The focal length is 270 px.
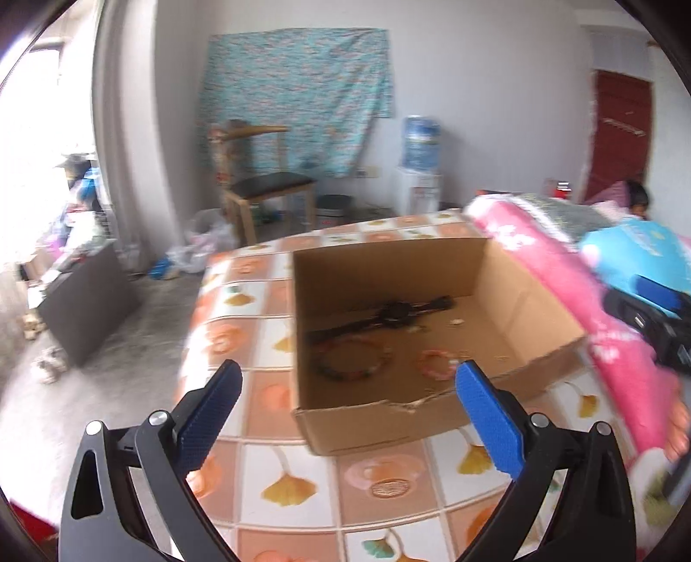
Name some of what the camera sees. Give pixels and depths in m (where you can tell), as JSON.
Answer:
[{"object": "small pink bead bracelet", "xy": [434, 362]}, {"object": "cardboard box", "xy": [389, 415], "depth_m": 0.176}, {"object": "dark multicoloured bead bracelet", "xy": [352, 361]}, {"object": "black watch", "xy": [395, 311], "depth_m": 0.370}]

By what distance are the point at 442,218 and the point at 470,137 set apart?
4.814 feet

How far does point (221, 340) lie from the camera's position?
1.126ft

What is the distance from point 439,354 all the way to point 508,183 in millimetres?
2164

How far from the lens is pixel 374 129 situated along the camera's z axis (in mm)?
1554

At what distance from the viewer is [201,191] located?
151.8 cm

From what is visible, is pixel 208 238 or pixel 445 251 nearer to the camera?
pixel 445 251

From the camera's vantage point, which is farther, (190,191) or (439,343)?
(190,191)

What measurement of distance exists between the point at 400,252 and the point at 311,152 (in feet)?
5.190

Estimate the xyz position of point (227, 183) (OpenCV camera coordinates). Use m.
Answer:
(-0.653, -0.590, 1.274)

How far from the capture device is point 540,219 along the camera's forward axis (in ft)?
1.906

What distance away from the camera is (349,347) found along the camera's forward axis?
0.336 m

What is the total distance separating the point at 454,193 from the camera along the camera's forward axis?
184.8 cm

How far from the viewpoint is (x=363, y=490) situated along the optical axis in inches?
7.75

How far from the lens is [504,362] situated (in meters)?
0.303

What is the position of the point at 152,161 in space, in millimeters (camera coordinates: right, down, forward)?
(-1024, -684, 1006)

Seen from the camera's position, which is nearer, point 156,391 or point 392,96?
point 156,391

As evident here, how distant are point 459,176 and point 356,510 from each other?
2095 millimetres
